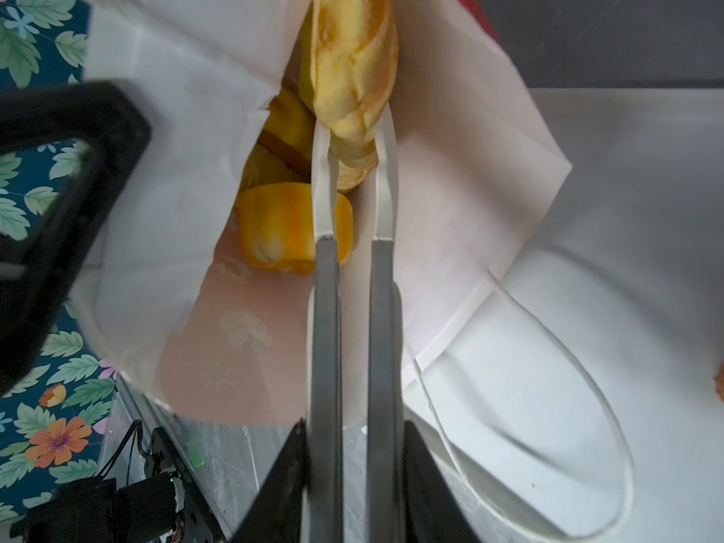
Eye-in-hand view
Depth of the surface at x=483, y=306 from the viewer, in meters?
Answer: 0.200
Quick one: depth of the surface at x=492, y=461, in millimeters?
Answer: 192
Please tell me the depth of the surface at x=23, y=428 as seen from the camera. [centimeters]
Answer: 52.0
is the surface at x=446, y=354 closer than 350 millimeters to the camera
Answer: Yep.
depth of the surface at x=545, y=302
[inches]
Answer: 7.2
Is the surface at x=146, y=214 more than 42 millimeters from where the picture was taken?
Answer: Yep.
